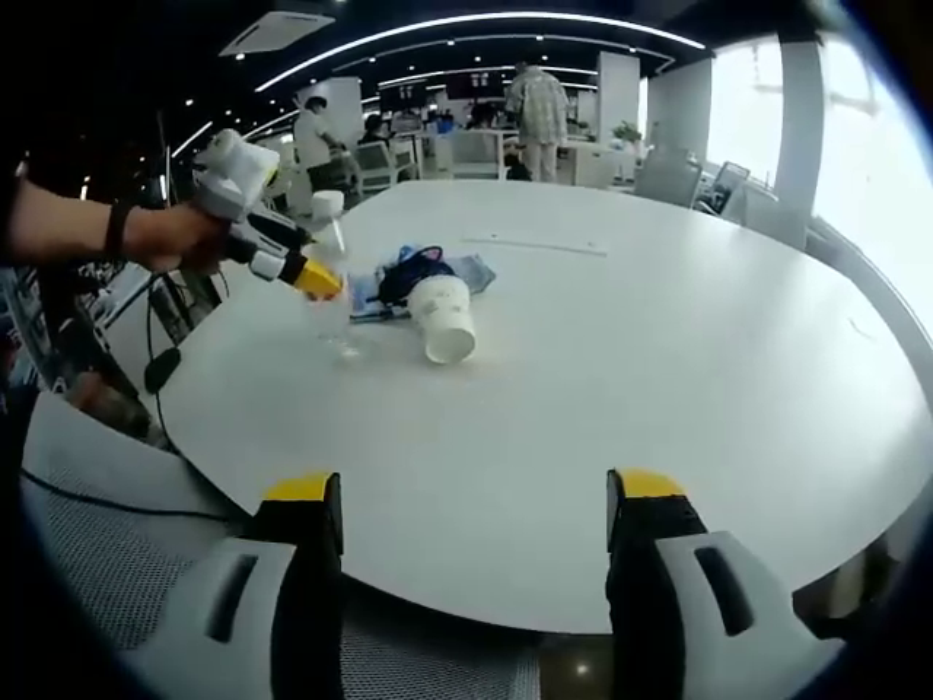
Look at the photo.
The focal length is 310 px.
The depth at the white paper cup near (439, 299) is 0.32 m.
A ruler laid along the white paper cup near (439, 299) would read about 0.10 m.
To fit around the white paper cup near (439, 299), the fingers should spread 0.06 m.
